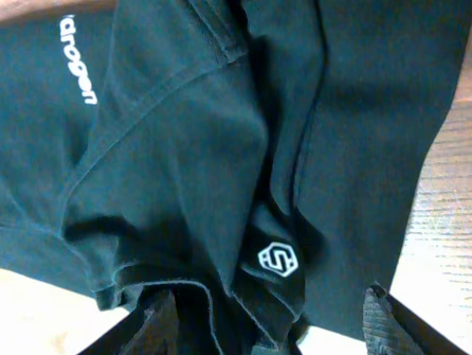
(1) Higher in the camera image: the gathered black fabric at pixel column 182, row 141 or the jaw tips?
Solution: In the camera image, the gathered black fabric at pixel column 182, row 141 appears higher than the jaw tips.
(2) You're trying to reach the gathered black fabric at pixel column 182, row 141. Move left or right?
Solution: With the gripper as reference, the gathered black fabric at pixel column 182, row 141 sits to the left.
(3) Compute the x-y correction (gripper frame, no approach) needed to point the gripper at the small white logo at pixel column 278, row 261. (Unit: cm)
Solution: The in-plane displacement from the gripper axis to the small white logo at pixel column 278, row 261 amounts to 0.6 centimetres right and 4.0 centimetres down.
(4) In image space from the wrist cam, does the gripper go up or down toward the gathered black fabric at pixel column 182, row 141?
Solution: To aim directly at the gathered black fabric at pixel column 182, row 141, the end effector must shift, in its own camera frame, up.
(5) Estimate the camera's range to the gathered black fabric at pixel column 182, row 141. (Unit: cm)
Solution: From the look of it, the gathered black fabric at pixel column 182, row 141 is 18.5 centimetres from the camera.
